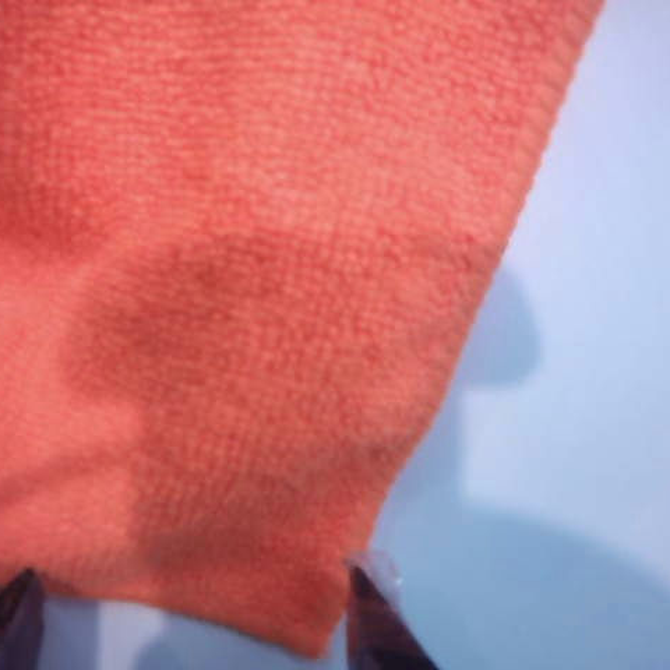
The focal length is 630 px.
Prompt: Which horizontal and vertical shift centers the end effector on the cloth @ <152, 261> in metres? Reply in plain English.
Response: Move 0.008 metres to the left and 0.039 metres up.

